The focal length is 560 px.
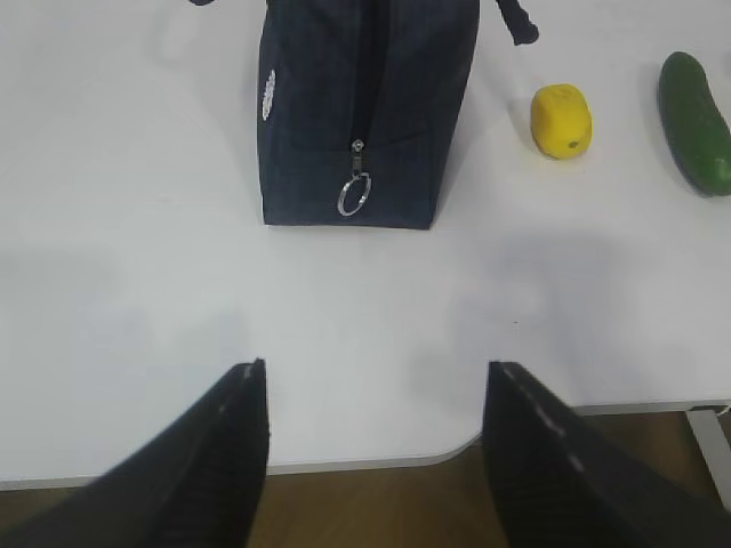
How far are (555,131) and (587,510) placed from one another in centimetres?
43.8

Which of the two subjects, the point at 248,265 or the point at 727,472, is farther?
the point at 727,472

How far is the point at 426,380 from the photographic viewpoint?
1.198ft

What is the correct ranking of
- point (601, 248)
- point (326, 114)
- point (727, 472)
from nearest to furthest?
point (326, 114)
point (601, 248)
point (727, 472)

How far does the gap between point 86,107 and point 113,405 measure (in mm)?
275

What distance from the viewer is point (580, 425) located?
0.09 metres

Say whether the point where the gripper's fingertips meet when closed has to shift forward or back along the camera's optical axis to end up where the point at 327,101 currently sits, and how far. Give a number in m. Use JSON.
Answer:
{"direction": "forward", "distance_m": 0.201}

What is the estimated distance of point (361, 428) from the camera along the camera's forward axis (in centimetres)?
34.6

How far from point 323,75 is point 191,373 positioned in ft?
0.66

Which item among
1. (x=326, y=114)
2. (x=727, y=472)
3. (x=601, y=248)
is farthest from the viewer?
(x=727, y=472)

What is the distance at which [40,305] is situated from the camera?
379 millimetres

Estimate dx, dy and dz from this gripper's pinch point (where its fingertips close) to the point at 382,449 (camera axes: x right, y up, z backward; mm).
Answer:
(8, -85, -220)

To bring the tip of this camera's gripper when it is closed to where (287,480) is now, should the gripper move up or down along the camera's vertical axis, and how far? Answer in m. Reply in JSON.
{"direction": "down", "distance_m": 0.121}

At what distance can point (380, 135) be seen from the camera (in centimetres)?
34.3

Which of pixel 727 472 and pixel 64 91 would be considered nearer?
pixel 64 91

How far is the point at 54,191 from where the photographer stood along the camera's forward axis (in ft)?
1.43

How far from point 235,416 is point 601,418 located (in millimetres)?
368

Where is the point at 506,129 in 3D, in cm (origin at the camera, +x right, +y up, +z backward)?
(12.5, 11.2, -50.2)

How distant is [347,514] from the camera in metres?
0.97

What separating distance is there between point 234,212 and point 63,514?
0.38 meters

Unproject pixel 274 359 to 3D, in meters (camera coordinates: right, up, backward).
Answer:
(-0.059, -0.068, -0.367)

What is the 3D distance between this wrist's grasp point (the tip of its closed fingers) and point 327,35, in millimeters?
231

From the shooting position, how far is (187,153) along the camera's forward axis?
1.525 ft

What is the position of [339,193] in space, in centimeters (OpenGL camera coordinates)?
(-1.7, 4.2, -37.7)

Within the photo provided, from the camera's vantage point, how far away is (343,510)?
38.12 inches

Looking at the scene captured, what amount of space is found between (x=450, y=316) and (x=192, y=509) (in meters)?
0.33

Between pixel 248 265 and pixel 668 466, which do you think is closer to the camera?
pixel 248 265
